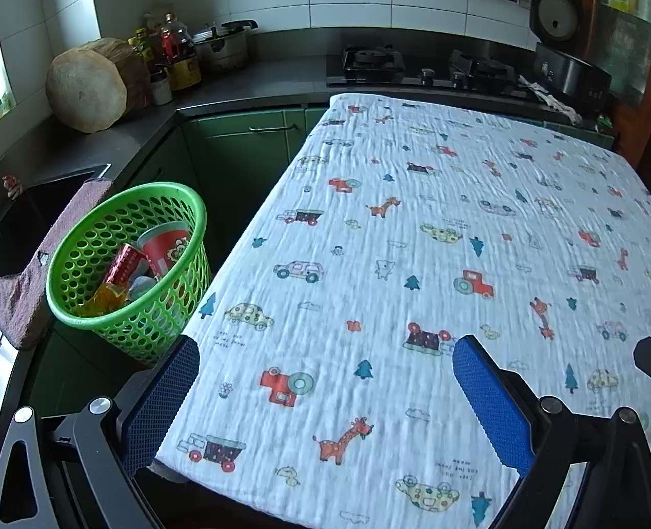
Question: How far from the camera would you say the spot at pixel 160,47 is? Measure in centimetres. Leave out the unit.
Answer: 78.3

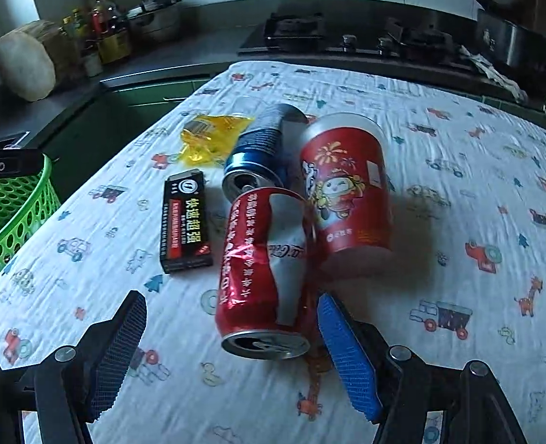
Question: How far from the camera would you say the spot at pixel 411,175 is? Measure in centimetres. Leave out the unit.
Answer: 31.4

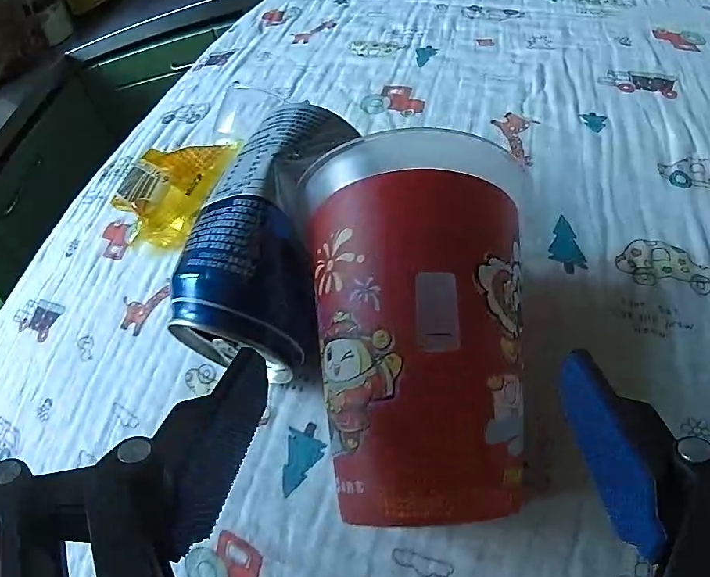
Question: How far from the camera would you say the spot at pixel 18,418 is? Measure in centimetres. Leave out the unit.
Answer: 24.0

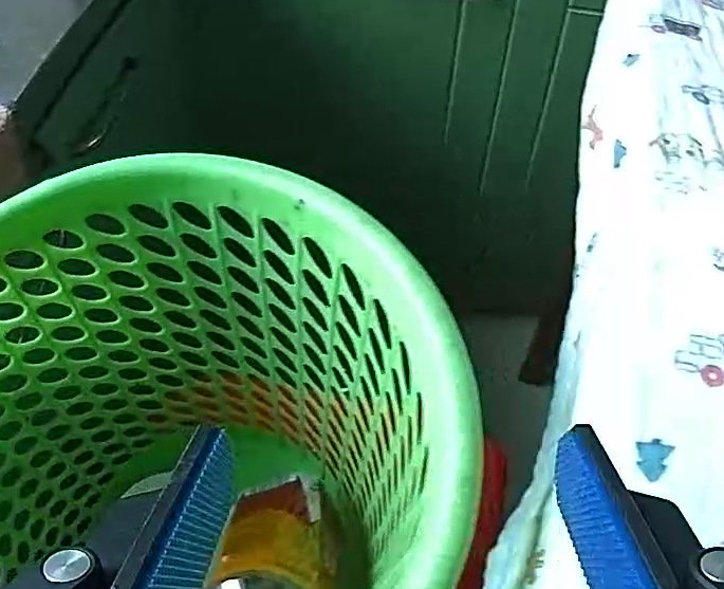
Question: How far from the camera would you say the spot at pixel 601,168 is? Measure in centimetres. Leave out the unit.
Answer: 36.7

